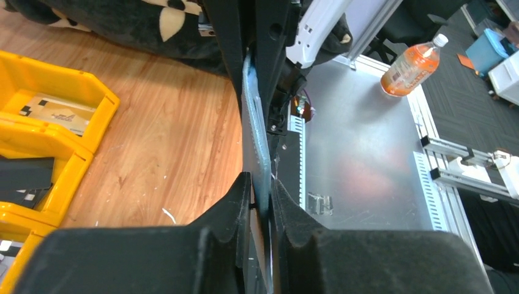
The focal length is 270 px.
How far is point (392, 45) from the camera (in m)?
2.54
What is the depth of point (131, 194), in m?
0.44
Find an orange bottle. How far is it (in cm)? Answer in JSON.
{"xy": [415, 65], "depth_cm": 74.0}
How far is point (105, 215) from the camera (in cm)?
41.3
